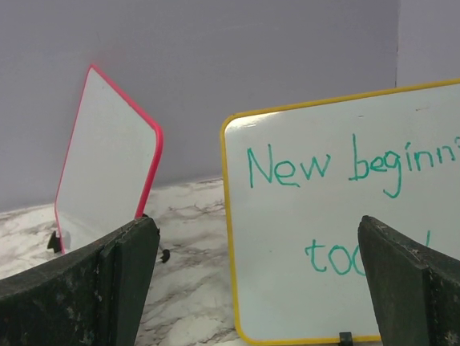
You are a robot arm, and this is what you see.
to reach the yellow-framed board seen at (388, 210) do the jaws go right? yep
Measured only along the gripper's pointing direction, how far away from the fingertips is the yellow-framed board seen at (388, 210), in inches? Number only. 5.7
